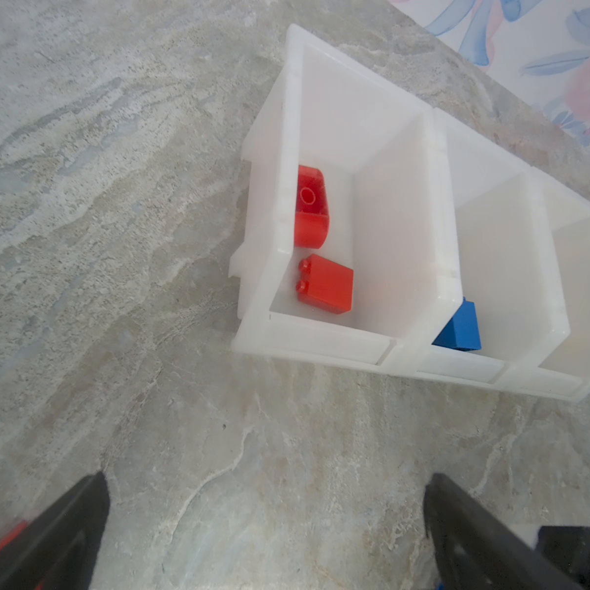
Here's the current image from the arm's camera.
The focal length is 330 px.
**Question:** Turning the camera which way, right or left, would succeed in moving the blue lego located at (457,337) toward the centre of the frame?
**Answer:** Right.

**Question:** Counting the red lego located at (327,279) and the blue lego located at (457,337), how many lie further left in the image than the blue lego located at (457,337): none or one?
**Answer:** One.

